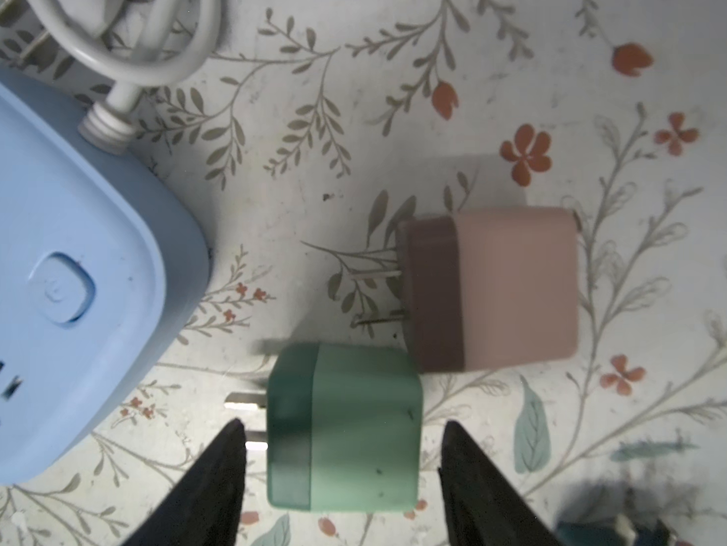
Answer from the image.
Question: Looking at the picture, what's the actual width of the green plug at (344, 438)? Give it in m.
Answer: 0.044

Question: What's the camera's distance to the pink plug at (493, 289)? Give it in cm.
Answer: 8.7

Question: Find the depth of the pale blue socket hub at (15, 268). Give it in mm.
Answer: 89

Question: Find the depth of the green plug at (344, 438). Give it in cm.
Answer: 9.5

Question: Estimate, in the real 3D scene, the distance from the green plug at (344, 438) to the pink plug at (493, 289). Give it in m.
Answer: 0.057

